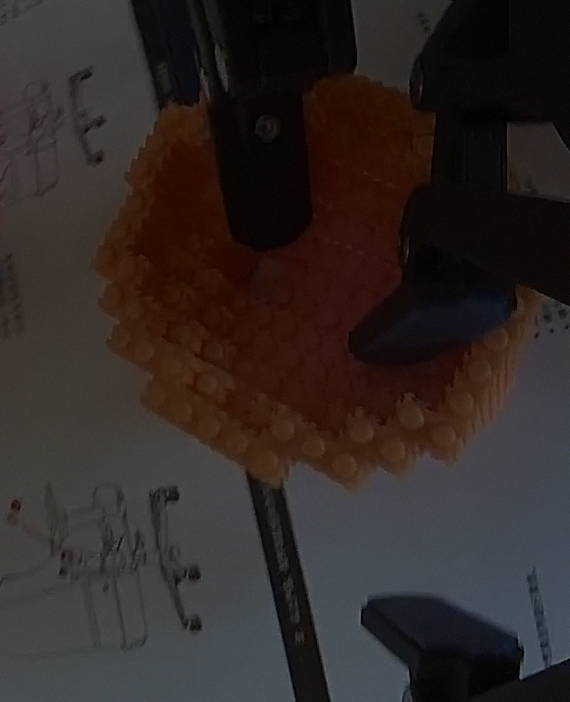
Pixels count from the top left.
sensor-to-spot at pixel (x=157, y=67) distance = 24.0 centimeters
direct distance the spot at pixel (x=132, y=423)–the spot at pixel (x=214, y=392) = 7.3 centimeters
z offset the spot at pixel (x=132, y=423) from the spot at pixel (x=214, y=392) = 6.6 centimeters
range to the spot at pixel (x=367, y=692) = 17.8 centimeters
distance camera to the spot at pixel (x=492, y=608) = 17.5 centimeters
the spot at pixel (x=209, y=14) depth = 11.5 centimeters
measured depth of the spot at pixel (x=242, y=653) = 18.9 centimeters
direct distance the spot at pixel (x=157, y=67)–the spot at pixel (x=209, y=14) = 13.5 centimeters
